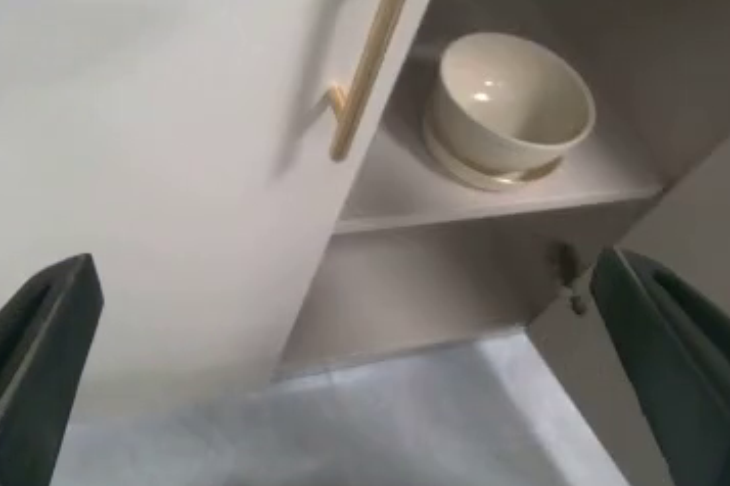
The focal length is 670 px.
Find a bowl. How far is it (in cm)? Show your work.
Location: (510, 113)
Endpoints: (440, 73), (577, 142)
Apparent span = √((577 − 440)² + (142 − 73)²) = 153 px
Real span ≈ 13.7 cm
Depth = focal length × real span / apparent span = 670 × 13.7 / 153 = 60.0 cm
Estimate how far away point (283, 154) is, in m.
0.427
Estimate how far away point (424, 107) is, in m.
0.623
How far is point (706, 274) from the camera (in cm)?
64.7
